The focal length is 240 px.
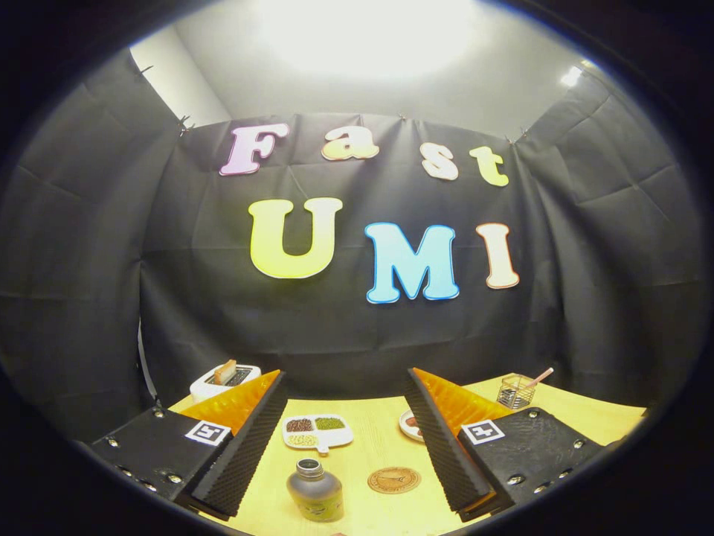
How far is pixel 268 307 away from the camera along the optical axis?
0.725 m

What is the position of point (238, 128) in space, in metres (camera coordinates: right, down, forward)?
(-0.559, -0.780, 0.886)

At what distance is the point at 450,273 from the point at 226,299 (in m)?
0.771

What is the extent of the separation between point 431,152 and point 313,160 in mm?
523

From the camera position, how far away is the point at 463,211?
2.925ft

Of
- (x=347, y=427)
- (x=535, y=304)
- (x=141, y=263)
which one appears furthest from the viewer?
(x=535, y=304)

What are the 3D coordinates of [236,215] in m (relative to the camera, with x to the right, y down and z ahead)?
(-0.429, -0.219, 0.780)

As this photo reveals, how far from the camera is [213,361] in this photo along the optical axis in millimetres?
671

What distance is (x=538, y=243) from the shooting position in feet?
2.970

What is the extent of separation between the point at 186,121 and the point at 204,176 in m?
0.680

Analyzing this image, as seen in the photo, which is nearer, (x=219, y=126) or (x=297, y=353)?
(x=297, y=353)

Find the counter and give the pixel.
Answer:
(372, 447)

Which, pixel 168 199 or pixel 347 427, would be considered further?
pixel 168 199

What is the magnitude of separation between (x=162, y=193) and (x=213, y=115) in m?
0.923

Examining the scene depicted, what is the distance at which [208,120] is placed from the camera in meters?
1.100

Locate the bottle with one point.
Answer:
(314,490)

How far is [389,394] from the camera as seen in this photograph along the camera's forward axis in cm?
70.6

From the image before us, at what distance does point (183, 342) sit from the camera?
66.5 cm

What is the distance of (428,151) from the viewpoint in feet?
3.102
